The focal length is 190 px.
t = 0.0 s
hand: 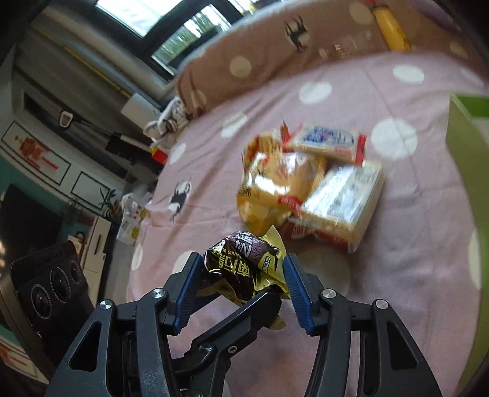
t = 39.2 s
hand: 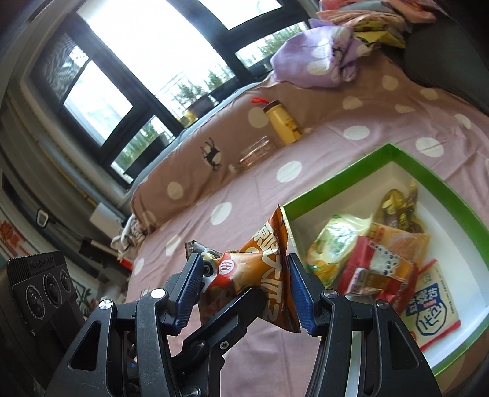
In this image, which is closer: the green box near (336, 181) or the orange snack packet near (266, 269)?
orange snack packet
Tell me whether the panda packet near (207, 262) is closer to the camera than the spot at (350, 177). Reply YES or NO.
YES
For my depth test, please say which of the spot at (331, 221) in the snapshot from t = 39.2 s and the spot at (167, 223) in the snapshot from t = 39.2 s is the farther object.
spot at (167, 223) in the snapshot from t = 39.2 s
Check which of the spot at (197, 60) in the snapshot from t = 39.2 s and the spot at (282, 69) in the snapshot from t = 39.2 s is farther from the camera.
spot at (197, 60) in the snapshot from t = 39.2 s
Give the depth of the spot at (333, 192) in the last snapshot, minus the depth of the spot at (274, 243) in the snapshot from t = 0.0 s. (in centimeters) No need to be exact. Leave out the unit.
12
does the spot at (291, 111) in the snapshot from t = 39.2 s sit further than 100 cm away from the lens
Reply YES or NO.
NO
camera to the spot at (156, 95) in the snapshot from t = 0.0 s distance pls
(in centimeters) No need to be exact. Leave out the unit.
105
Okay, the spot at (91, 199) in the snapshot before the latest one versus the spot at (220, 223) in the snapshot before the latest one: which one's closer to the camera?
spot at (220, 223) in the snapshot before the latest one
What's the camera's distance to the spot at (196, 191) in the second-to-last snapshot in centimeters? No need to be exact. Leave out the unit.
35
